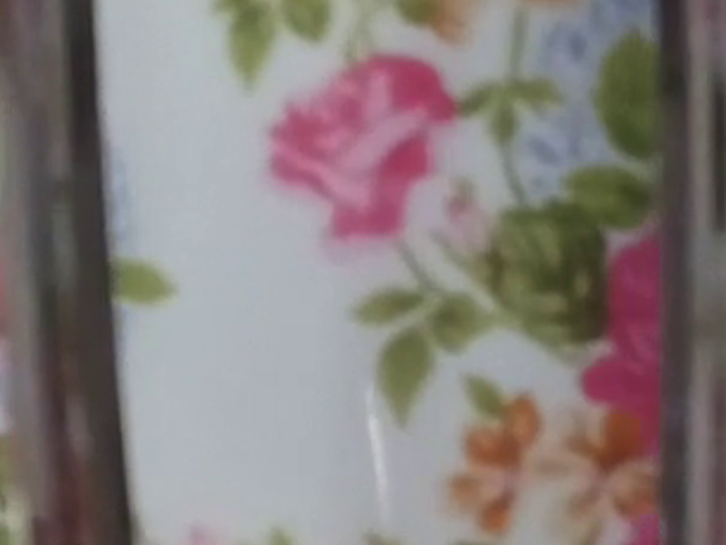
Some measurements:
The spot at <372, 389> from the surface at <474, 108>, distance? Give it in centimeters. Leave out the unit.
3.0
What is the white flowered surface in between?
It is between two dark, blurry upright edges, one on the left and one on the right.
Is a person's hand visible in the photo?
No, no hand is visible.
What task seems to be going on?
The camera is close to a flower-patterned surface, but the photo doesn't show clearly what task is being done.
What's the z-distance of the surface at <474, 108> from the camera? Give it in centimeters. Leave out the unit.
12.1
